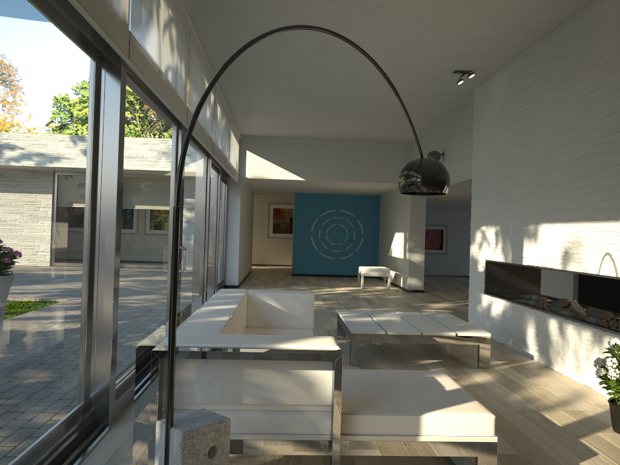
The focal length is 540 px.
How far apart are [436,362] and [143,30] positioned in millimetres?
3599

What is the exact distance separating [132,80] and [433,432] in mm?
2677

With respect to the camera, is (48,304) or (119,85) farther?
(119,85)

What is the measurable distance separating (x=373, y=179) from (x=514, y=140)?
17.2 feet

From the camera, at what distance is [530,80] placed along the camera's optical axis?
5.33 metres

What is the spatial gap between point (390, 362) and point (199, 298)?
6.25 ft

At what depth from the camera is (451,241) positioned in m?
15.5

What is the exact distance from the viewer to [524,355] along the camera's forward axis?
524cm

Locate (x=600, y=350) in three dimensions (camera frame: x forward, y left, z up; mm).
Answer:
(4036, -2182, -942)

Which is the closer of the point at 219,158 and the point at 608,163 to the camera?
the point at 608,163

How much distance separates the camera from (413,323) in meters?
5.13

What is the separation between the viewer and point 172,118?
464 centimetres

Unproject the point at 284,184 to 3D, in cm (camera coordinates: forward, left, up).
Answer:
(1199, 56, 91)

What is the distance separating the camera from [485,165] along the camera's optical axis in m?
6.46

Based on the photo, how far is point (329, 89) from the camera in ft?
23.4

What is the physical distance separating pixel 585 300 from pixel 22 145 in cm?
830

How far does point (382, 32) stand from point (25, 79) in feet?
11.9

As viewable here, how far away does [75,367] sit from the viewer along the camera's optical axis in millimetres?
2847

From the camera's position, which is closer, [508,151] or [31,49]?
[31,49]

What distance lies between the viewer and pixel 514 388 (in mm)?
4078

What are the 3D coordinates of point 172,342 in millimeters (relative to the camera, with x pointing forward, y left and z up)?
(1772, 453, -385)

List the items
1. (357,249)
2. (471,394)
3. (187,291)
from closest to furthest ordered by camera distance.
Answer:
1. (471,394)
2. (187,291)
3. (357,249)

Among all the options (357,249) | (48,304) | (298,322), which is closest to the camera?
(48,304)
